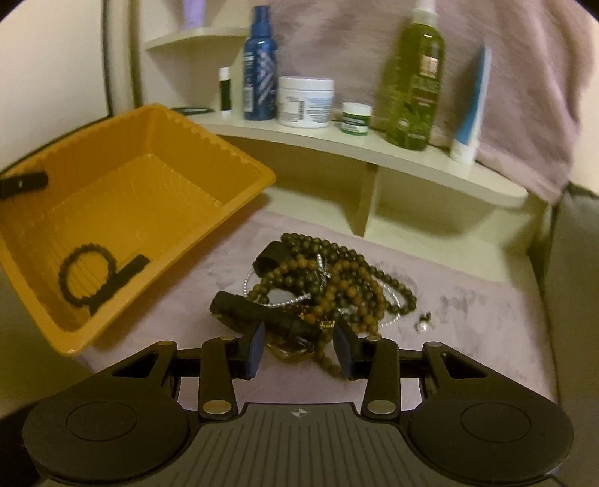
**Question:** Measure the small green jar seen at (356,118) to the green oil bottle seen at (412,79), straight line. Give it in cm. Use a full sentence.
**Answer:** The distance from the small green jar seen at (356,118) to the green oil bottle seen at (412,79) is 7.5 cm.

**Question:** Give me the depth of the small green jar seen at (356,118). Give it in cm. Use a full sentence.
**Answer:** From where the picture was taken, the small green jar seen at (356,118) is about 26.3 cm away.

**Question:** Find the real distance, not the image one, between the white cream jar seen at (305,101) and the cream shelf seen at (374,150). Give it in cm. Reply in plain English.
**Answer:** Straight-line distance, the white cream jar seen at (305,101) to the cream shelf seen at (374,150): 9.3 cm.

**Question:** Give me the depth of the cream shelf seen at (374,150). Give it in cm. Use a full sentence.
**Answer:** The cream shelf seen at (374,150) is at a depth of 24.0 cm.

**Question:** Tell me how far into the scene the green oil bottle seen at (412,79) sits, measured from the camera. Give it in cm. Use a full sentence.
**Answer:** From where the picture was taken, the green oil bottle seen at (412,79) is about 20.8 cm away.

**Question:** Is the separation between the blue tube seen at (477,107) and the camera under 30 cm? Yes or no?
**Answer:** yes

**Question:** distance from camera to the white cream jar seen at (305,101), in cm? Use a full sentence.
**Answer:** From the look of it, the white cream jar seen at (305,101) is 26.1 cm from the camera.

**Question:** What's the distance between the small pearl earring seen at (424,325) and the blue spray bottle seen at (260,64), in cm? Use a full sentence.
**Answer:** In the real scene, the small pearl earring seen at (424,325) and the blue spray bottle seen at (260,64) are separated by 31.5 cm, point to point.

